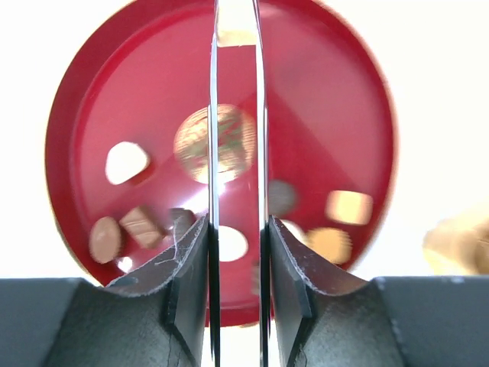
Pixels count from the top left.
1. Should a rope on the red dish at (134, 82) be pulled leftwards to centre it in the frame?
no
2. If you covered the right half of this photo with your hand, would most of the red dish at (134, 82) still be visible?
yes
